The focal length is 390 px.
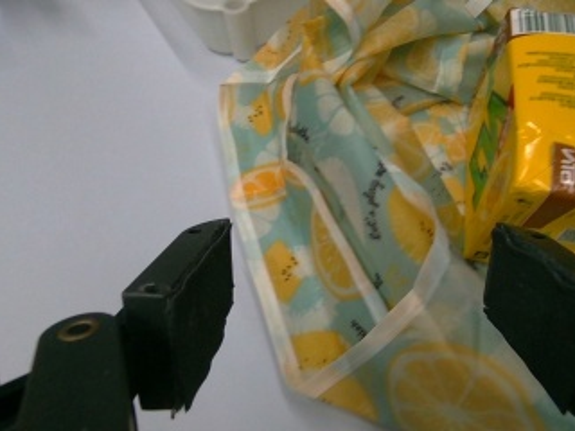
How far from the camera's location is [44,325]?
18.9cm

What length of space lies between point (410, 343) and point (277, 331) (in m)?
0.061

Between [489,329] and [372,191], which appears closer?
[489,329]

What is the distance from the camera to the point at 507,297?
8.5cm

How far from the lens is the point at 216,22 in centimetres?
24.4

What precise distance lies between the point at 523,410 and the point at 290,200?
13.5cm

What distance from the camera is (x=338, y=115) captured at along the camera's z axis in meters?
0.158

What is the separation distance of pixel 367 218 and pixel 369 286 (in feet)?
0.091

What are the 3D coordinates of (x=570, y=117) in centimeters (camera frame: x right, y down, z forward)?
(10.7, -3.7, 13.8)

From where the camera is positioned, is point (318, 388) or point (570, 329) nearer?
point (570, 329)

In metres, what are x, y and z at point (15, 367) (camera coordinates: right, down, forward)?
(-0.119, 0.067, 0.181)

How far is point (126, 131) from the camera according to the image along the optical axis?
247mm

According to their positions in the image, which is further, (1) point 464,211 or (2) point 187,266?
(1) point 464,211

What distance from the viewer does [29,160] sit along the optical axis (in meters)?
0.243

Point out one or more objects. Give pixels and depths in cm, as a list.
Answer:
- carton (561, 115): 13.9 cm
- cloth (345, 169): 15.4 cm

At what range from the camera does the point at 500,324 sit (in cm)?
8.7

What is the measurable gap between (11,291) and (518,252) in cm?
22.1

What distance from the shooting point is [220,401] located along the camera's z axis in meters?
0.164
